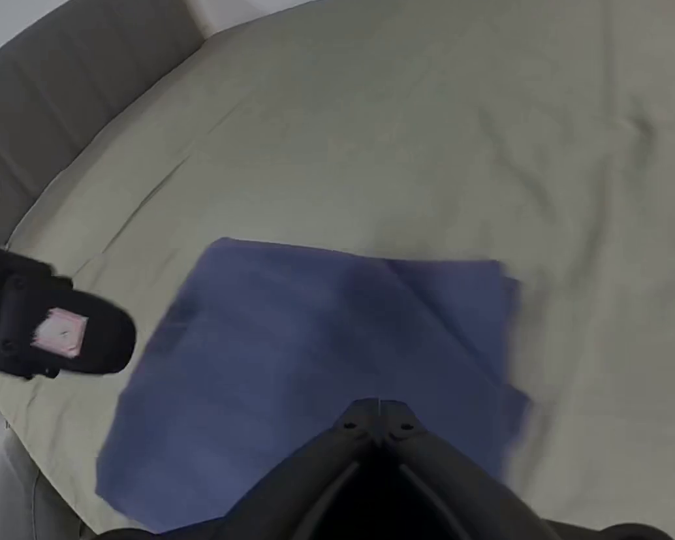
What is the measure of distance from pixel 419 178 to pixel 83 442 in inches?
14.16

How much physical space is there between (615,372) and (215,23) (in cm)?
143.7

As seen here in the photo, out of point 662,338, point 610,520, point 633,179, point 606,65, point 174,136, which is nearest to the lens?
point 610,520

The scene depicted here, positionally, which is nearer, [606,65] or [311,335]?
[311,335]

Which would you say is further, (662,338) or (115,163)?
(115,163)

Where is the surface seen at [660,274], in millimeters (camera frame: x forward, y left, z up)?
(177, -205, -6)

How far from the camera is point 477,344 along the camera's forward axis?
7.39 inches

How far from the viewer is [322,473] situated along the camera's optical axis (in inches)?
2.90

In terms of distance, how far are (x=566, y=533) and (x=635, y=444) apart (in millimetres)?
138

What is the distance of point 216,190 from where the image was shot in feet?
1.279

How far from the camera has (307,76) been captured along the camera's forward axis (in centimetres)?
51.2

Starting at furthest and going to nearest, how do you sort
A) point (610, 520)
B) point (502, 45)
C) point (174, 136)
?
point (174, 136) > point (502, 45) > point (610, 520)

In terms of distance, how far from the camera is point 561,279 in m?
0.203

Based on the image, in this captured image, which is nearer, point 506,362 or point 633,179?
point 506,362

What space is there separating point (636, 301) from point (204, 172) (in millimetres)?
446

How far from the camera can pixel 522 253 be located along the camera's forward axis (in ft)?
0.735

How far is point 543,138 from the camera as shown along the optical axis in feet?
0.918

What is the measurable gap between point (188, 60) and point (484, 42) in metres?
0.870

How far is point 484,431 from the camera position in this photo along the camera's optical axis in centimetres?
16.1

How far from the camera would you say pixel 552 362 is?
7.02 inches

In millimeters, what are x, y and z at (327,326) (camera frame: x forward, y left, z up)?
(221, 6, -34)

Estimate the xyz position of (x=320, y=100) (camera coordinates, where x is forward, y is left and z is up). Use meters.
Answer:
(0.443, 0.024, 0.216)

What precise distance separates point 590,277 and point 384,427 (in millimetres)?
182
